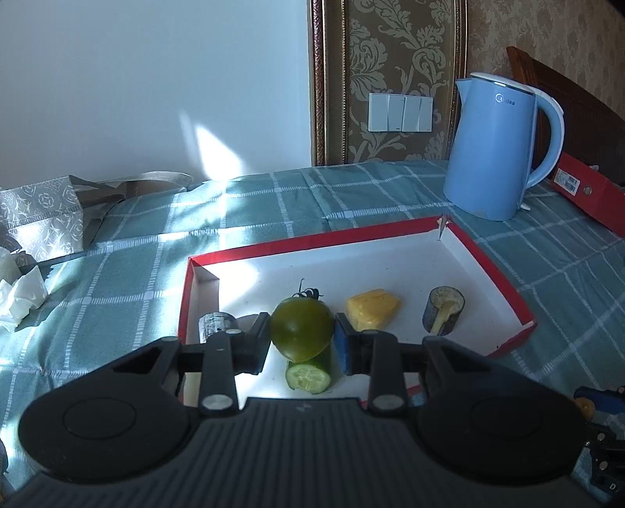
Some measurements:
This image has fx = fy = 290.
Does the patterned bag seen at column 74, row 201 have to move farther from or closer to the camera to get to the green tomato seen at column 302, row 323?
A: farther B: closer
B
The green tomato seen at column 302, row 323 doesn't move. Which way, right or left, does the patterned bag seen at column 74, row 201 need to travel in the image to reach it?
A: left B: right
B
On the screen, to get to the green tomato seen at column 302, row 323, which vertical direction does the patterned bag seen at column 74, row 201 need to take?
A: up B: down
B
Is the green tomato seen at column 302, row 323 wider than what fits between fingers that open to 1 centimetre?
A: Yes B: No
A
